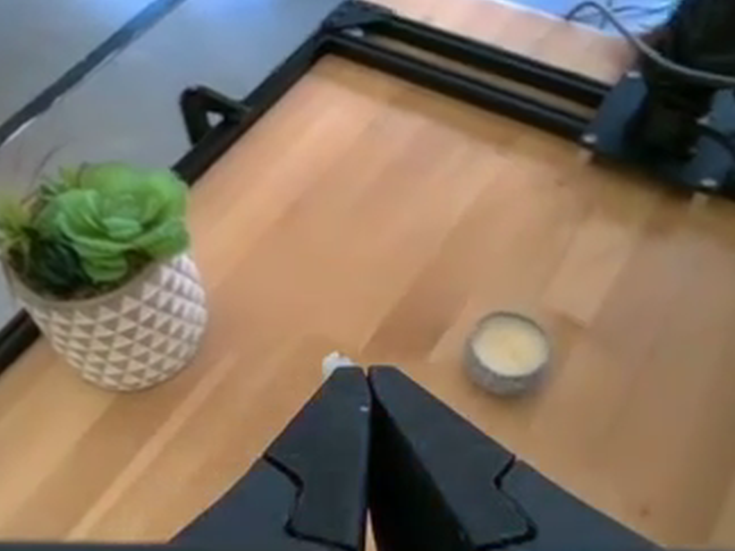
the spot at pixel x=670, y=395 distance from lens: 57.5 cm
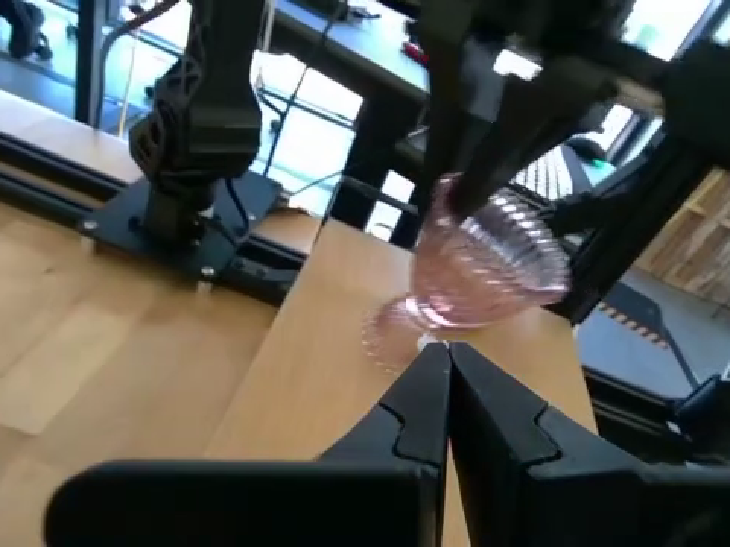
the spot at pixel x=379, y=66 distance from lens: 73.2 cm
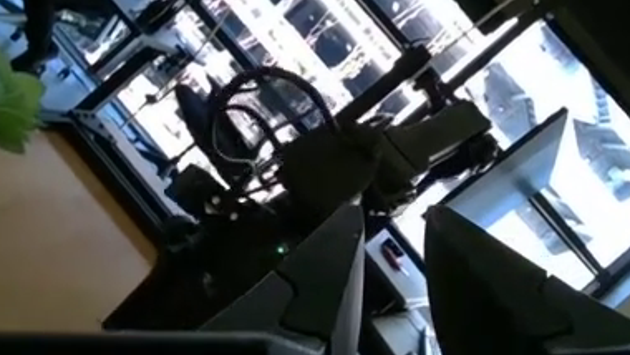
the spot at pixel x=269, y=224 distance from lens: 39.1 cm
